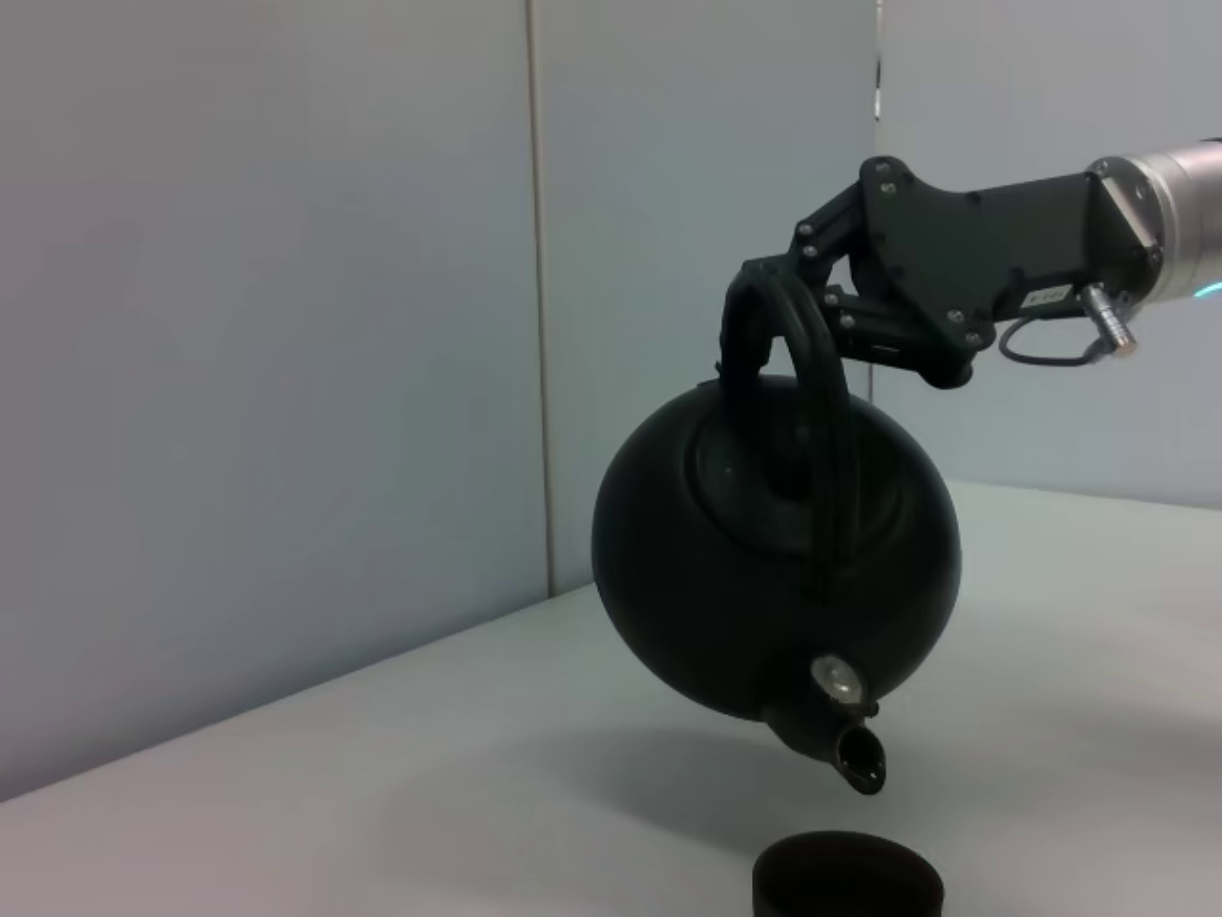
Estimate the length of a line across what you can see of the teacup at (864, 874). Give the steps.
True size: about 5.0 cm
Opposite edges: (753, 874), (938, 874)
Size in the image = 938 - 753 = 185 px
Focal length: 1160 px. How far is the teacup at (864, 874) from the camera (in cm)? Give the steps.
Distance from the camera = focal length * true size / size in the image = 1160 * 5.0 / 185 = 31.4 cm
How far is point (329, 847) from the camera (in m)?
0.401
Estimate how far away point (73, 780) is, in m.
0.460
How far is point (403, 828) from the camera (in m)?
0.411
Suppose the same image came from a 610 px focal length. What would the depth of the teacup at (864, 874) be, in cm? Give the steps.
Distance from the camera = focal length * true size / size in the image = 610 * 5.0 / 185 = 16.5 cm
